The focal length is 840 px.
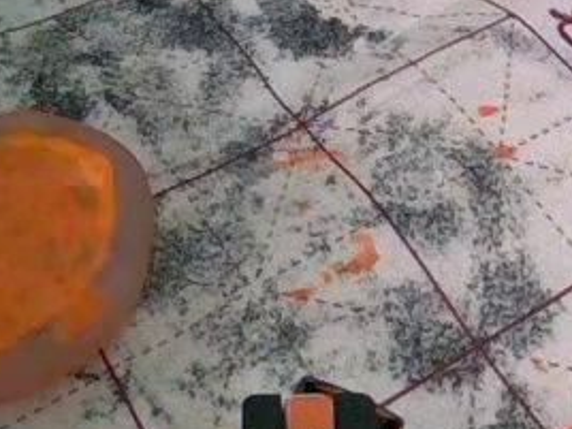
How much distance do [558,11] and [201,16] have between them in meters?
0.142

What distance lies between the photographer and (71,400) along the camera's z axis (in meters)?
0.244

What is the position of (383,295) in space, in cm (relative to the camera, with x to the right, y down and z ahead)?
(3.0, 2.5, 26.2)

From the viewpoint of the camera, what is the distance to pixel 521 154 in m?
0.293

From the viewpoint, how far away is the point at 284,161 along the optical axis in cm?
29.4

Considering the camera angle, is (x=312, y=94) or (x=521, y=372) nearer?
(x=521, y=372)

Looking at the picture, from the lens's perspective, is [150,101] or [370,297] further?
[150,101]

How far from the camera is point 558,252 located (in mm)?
274

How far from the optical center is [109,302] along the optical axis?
0.237 metres

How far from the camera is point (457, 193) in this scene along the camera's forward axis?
28.4cm

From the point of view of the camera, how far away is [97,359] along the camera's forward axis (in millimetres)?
251

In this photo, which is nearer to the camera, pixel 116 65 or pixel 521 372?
pixel 521 372

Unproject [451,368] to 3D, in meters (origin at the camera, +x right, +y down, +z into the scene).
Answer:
(0.049, 0.045, 0.253)

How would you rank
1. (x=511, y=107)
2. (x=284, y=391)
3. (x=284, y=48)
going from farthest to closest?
(x=284, y=48)
(x=511, y=107)
(x=284, y=391)

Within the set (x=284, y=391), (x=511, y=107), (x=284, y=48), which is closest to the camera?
(x=284, y=391)

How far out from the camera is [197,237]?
0.277 metres

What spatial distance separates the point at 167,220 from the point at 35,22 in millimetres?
110

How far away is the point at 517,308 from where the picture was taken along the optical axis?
0.264m

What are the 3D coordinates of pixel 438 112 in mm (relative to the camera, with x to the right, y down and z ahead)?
(54, -37, 300)

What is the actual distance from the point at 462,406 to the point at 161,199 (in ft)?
0.382

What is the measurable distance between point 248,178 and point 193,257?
0.118ft

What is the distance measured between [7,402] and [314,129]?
5.47 inches

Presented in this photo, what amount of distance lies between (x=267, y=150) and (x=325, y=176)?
23 mm
